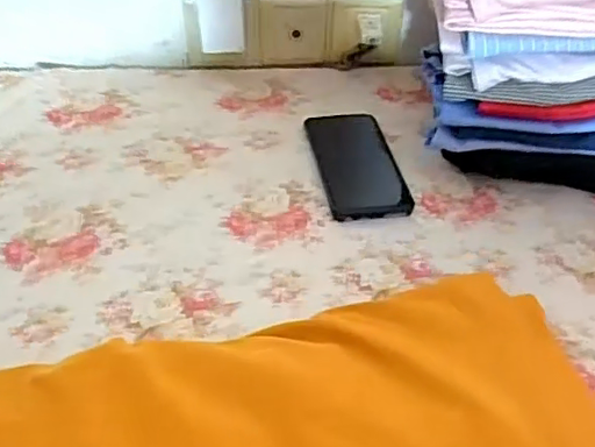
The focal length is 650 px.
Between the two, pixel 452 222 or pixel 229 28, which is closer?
pixel 452 222

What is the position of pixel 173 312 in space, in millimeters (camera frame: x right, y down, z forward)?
(-95, 68, 513)

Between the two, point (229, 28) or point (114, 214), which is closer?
point (114, 214)

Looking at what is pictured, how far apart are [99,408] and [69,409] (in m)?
0.02

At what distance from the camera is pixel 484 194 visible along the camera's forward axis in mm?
625

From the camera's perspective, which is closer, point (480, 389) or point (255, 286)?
point (480, 389)

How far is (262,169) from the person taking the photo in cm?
64.6

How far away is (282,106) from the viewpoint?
0.72 m

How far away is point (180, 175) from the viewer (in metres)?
0.64

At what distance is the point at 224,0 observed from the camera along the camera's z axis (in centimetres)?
71.2

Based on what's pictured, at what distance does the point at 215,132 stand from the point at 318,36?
7.77 inches

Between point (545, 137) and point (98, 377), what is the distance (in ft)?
1.42

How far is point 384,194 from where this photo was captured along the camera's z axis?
0.61m

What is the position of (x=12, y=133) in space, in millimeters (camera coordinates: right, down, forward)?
(-282, -89, 675)

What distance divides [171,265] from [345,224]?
0.510 feet

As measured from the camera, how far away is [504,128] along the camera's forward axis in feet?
1.95

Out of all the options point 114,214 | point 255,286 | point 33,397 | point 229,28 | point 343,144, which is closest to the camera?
point 33,397

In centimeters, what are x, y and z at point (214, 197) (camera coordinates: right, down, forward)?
(-7.6, -2.4, 61.4)

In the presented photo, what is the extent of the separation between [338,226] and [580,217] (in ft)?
0.76

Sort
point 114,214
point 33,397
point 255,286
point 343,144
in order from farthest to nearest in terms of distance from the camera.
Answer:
point 343,144, point 114,214, point 255,286, point 33,397

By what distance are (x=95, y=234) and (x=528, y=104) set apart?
1.300 ft

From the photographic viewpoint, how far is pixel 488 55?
557 mm

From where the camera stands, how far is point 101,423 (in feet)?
1.34
